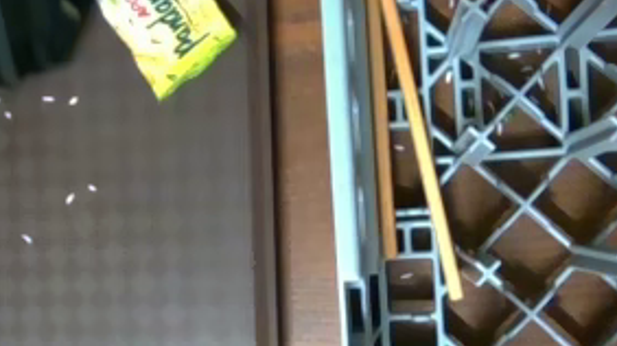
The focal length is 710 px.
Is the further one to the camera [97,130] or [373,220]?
[97,130]

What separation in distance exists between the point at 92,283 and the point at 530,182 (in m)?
0.244

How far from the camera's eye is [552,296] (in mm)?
352

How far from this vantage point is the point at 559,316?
0.364m

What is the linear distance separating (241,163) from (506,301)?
15.6cm

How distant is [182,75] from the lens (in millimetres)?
389

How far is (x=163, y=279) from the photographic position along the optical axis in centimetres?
39.4

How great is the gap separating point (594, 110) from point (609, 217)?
2.08 inches

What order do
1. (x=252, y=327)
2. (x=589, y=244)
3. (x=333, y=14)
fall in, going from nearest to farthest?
(x=333, y=14) → (x=589, y=244) → (x=252, y=327)

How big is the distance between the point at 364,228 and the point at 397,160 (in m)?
0.071

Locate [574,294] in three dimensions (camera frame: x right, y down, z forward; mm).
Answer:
(132, 61, 362)

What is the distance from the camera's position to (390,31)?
1.190 feet

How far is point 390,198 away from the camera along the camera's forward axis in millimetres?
361

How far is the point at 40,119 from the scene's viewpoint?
410 mm

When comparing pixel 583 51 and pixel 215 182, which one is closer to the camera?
pixel 583 51

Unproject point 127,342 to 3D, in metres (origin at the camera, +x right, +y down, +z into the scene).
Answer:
(-0.104, 0.097, 0.394)

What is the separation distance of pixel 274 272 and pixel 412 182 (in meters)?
0.088

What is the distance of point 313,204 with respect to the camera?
386 millimetres

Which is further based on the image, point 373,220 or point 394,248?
point 394,248

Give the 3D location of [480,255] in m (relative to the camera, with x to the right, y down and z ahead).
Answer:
(0.085, 0.041, 0.359)

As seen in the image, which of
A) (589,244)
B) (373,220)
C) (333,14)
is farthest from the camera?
(589,244)

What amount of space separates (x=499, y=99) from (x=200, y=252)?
0.177 meters

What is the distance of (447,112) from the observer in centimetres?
37.0
